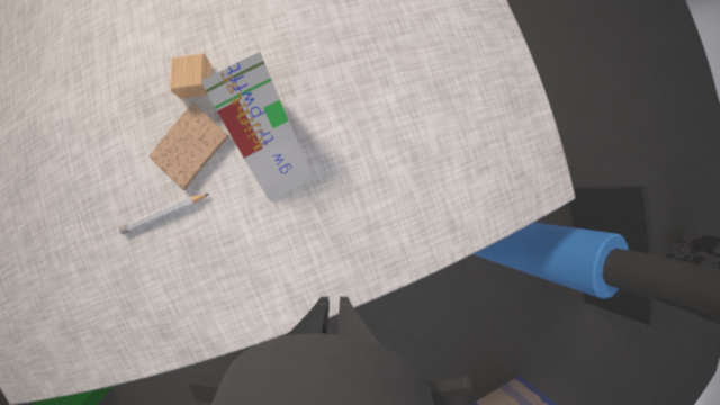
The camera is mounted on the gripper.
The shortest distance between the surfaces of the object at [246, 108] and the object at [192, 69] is 0.021 metres.
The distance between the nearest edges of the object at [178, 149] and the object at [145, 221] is 0.007 metres.
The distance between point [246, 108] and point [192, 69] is 0.076 metres.
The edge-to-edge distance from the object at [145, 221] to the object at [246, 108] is 0.045 metres.
